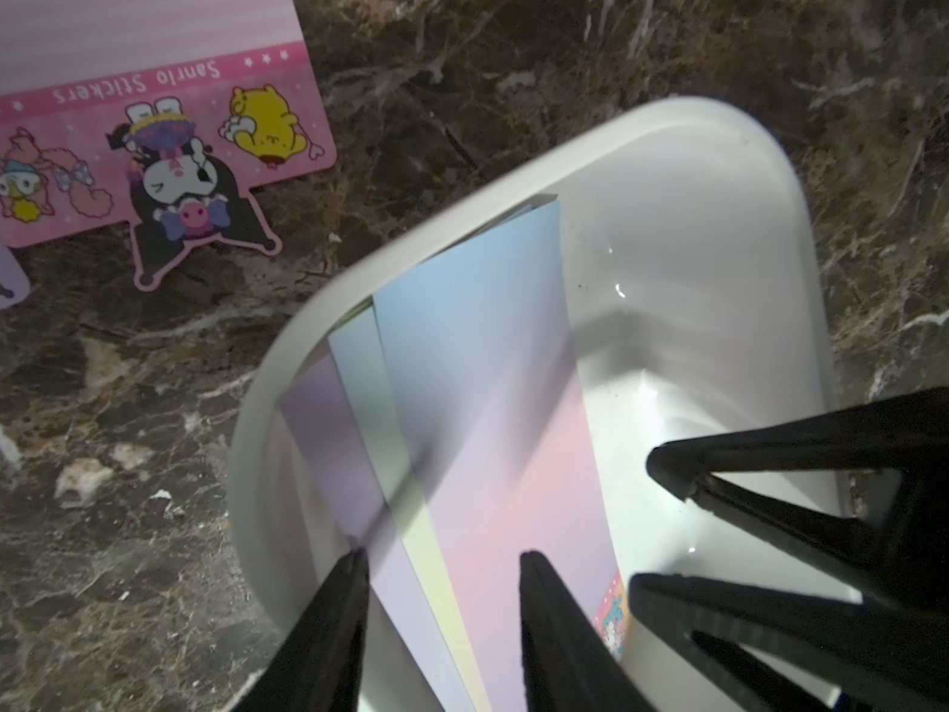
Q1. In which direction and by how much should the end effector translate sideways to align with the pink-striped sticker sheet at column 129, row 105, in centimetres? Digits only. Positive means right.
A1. -9

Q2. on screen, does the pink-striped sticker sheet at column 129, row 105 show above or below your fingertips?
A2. above

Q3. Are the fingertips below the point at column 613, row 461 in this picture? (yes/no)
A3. yes

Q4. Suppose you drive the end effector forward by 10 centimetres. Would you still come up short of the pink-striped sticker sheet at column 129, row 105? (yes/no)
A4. no

